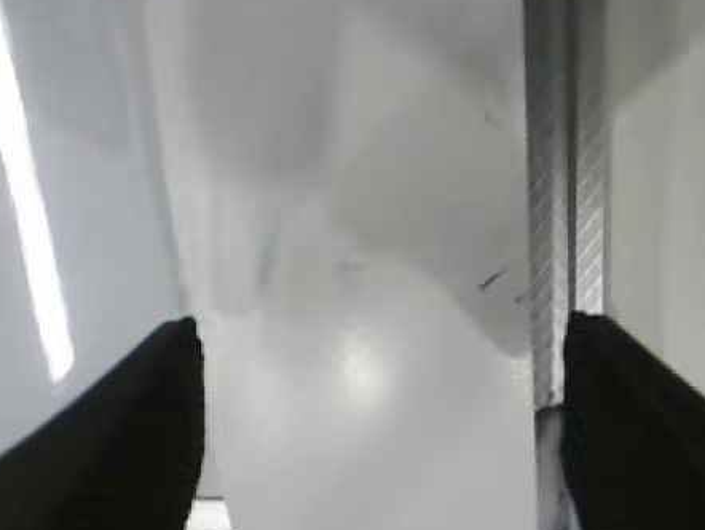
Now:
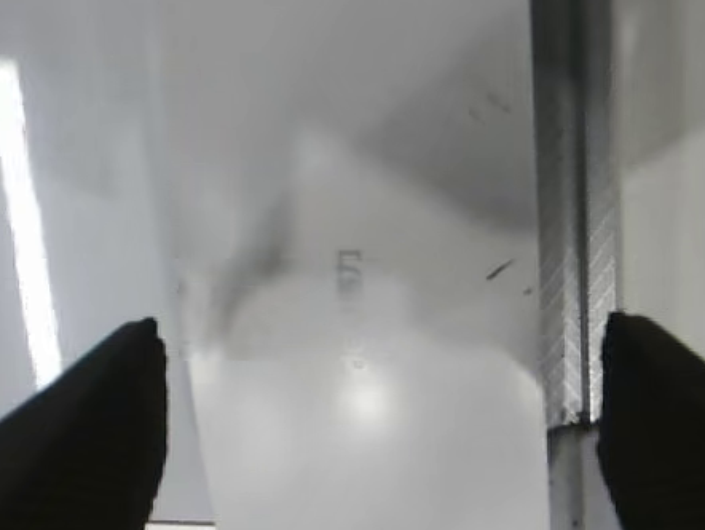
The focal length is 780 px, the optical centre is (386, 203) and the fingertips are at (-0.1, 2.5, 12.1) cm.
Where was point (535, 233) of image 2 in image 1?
[525, 246]
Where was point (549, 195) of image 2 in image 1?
[539, 194]
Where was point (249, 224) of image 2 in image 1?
[256, 218]
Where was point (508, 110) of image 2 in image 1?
[500, 125]
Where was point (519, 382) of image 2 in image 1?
[507, 369]
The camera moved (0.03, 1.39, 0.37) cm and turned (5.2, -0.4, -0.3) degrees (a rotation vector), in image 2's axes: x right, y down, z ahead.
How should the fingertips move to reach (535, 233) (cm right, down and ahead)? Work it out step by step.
In image 1: (525, 246)
Lens distortion: small
Corrected for the turn = (525, 246) rotated by (-5.2, 0.4, 0.3) degrees = (532, 318)
Parallax in y = 318 - 233 = 85 px
Pixels from centre = 318 - 203 = 115 px
Depth = (focal length * move down - pixels from centre * move ahead) / parallax = (780 * 1.39 - 115 * 0.37) / 85 = (1084.2 - 42.55) / 85 = 1041.65 / 85 = 12.3 cm
Right of the camera = (x - centre x) * depth / focal length = (535 - 386) * 12.3 / 780 = 2.3 cm
Down from the camera = (y - centre y) * depth / focal length = (233 - 203) * 12.3 / 780 = 0.5 cm
Offset = (right, down, depth) - fingertips = (2.3, 0.5, 12.3) - (-0.1, 2.5, 12.1) = (2.4, -2.0, 0.2) cm
Would closing now pinch that exact spot? no
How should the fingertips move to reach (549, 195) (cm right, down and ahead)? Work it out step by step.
In image 1: (539, 194)
Lens distortion: small
Corrected for the turn = (539, 194) rotated by (-5.2, 0.4, 0.3) degrees = (545, 266)
Parallax in y = 266 - 195 = 71 px
Pixels from centre = 266 - 203 = 63 px
Depth = (focal length * move down - pixels from centre * move ahead) / parallax = (780 * 1.39 - 63 * 0.37) / 71 = (1084.2 - 23.31) / 71 = 1060.89 / 71 = 14.9 cm
Right of the camera = (x - centre x) * depth / focal length = (549 - 386) * 14.9 / 780 = 3.1 cm
Down from the camera = (y - centre y) * depth / focal length = (195 - 203) * 14.9 / 780 = -0.2 cm
Offset = (right, down, depth) - fingertips = (3.1, -0.2, 14.9) - (-0.1, 2.5, 12.1) = (3.2, -2.7, 2.8) cm
Would closing now pinch that exact spot? no
